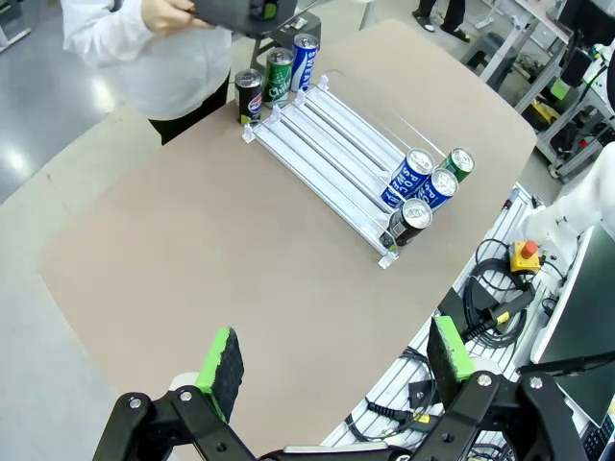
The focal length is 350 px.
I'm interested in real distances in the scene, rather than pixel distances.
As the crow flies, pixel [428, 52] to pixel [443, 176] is 58.8 centimetres.
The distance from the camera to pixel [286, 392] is 52.2 centimetres.
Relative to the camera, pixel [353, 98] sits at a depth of 76.6 centimetres.
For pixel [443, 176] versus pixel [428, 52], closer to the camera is pixel [443, 176].
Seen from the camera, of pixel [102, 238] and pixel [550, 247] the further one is pixel [550, 247].
